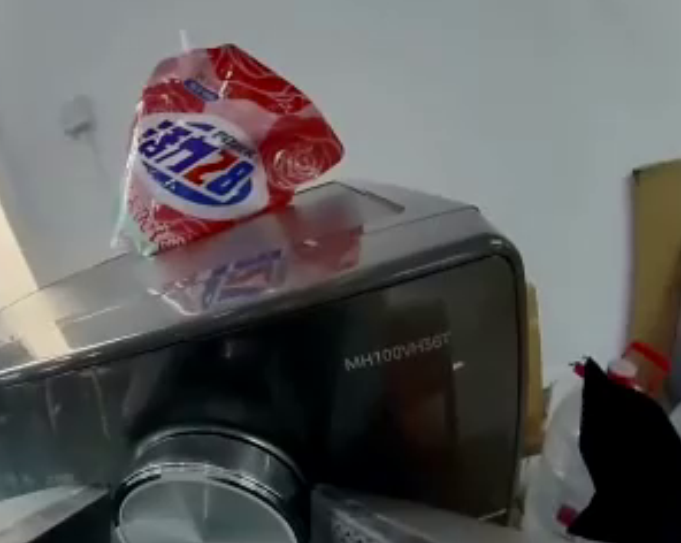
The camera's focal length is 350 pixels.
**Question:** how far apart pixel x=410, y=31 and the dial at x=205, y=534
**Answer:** 93.2 cm

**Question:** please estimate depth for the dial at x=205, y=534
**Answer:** 7.7 cm

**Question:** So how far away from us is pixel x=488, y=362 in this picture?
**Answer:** 9.9 cm

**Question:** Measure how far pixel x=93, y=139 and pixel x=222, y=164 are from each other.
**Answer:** 70.3 cm

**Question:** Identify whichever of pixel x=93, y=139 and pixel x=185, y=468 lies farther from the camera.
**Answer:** pixel x=93, y=139

